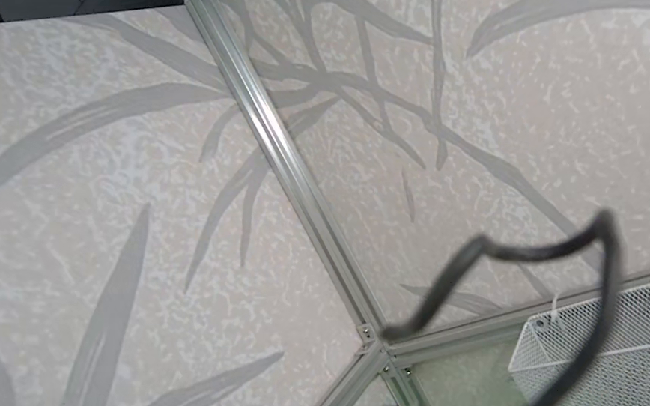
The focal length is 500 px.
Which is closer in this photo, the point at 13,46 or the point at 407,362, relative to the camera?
the point at 13,46

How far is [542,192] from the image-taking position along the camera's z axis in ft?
1.879

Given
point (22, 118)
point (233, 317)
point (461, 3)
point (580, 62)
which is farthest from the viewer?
point (233, 317)

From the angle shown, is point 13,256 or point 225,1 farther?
point 225,1

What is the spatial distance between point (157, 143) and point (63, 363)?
248 millimetres

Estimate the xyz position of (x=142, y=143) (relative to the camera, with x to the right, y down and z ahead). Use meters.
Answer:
(-0.211, -0.070, 0.667)

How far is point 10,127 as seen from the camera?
0.582 m

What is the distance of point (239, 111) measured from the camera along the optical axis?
30.50 inches

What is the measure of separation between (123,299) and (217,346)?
11.9 cm

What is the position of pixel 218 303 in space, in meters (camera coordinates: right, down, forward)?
(-0.122, 0.113, 0.674)

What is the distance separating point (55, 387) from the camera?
54.9 centimetres

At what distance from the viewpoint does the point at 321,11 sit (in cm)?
67.2

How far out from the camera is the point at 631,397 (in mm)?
466

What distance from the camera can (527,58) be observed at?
0.528 meters

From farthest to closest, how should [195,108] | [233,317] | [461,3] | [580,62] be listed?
[195,108] > [233,317] > [461,3] > [580,62]

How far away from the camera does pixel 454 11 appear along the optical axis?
1.841 ft

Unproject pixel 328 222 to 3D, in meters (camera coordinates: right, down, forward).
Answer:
(0.012, 0.025, 0.786)

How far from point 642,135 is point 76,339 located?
0.611 meters

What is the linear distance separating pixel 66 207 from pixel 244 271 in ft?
0.701

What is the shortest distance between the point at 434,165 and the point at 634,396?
1.105 feet

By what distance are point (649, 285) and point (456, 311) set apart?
0.277 m

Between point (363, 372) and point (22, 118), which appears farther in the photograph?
point (363, 372)

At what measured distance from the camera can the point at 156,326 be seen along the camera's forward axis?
620 mm
